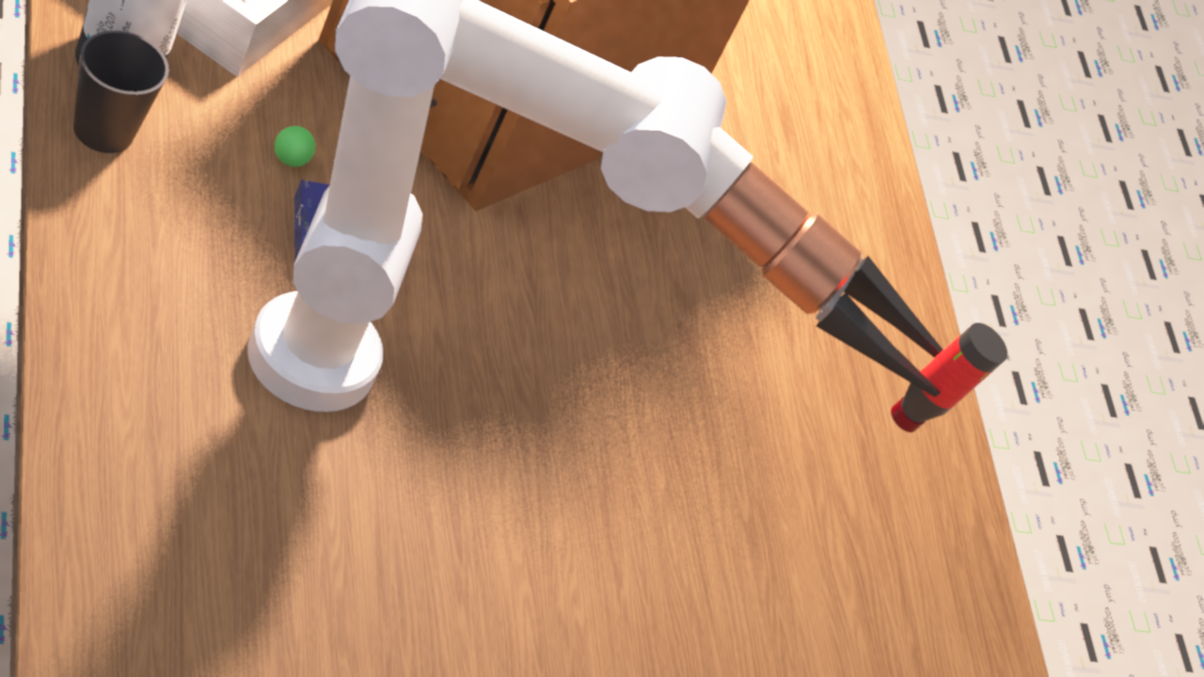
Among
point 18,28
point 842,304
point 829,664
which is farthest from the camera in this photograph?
point 18,28

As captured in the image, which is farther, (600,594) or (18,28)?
(18,28)

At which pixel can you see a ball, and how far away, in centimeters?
(294, 146), 272.3 centimeters

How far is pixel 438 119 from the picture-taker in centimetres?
277.2

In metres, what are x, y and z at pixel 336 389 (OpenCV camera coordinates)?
(-0.240, 0.046, 2.540)

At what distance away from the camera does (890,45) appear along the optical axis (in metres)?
4.77

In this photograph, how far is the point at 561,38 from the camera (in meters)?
2.64

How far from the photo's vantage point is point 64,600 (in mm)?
2333

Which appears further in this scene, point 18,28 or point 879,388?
point 18,28

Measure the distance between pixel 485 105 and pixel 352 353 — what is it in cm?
31.1

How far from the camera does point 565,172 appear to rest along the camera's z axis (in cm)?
288.0

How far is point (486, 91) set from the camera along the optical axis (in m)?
2.32

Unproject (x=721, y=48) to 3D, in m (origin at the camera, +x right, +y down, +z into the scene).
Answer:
(0.125, -0.302, 2.918)

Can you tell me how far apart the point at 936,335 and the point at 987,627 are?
371mm

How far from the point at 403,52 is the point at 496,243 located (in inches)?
21.52

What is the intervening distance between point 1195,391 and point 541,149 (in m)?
1.96

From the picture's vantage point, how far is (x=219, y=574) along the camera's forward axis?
7.886 ft

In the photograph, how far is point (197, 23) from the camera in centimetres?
279.7
